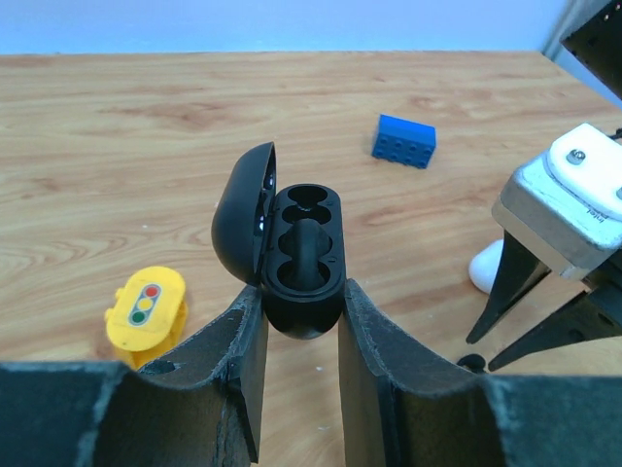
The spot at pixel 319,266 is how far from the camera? 0.121 m.
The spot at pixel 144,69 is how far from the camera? 0.514 m.
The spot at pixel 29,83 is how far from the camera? 0.455 m.
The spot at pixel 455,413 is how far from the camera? 0.043 m.
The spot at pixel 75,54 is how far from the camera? 0.510 m.
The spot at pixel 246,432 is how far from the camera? 0.078 m.
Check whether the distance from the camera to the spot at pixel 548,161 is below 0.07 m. Nope.
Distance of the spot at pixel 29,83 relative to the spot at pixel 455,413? 0.554 m.
